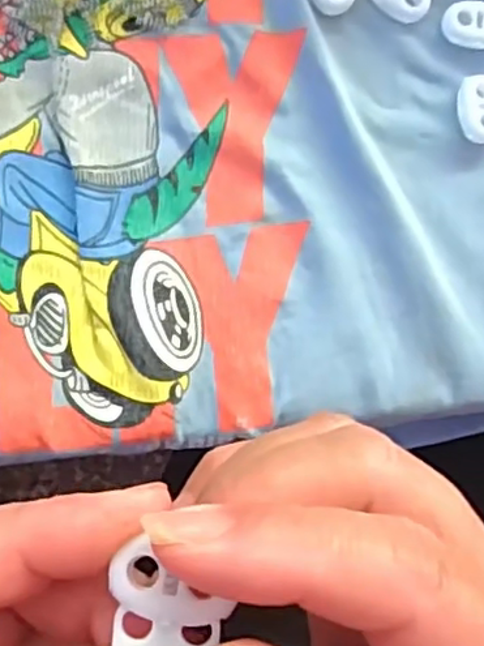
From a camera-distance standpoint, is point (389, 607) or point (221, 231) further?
point (221, 231)

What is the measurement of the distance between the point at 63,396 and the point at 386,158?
12.8 cm

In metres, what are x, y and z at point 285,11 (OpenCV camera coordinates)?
(0.014, -0.101, 0.245)

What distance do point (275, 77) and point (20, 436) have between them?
0.457ft

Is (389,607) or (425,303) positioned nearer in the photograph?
(389,607)

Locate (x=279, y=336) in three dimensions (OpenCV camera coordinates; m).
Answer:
(0.012, 0.004, 0.243)

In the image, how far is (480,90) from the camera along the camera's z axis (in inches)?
9.96

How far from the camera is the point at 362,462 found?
13.9 cm

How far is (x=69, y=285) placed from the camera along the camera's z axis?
0.231 m

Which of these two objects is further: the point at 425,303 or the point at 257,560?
the point at 425,303

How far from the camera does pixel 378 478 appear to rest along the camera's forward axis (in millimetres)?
138

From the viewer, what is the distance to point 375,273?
248 millimetres

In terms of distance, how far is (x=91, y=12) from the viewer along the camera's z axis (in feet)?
0.773

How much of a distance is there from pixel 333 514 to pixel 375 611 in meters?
0.016

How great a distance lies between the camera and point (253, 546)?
0.119m

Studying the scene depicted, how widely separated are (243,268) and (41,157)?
7.2 cm

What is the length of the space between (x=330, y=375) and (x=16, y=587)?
13.9 cm

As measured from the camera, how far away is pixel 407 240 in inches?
9.78

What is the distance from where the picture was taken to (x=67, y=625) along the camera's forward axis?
0.140 metres

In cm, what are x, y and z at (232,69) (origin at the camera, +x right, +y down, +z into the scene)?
(-0.3, -8.1, 24.2)
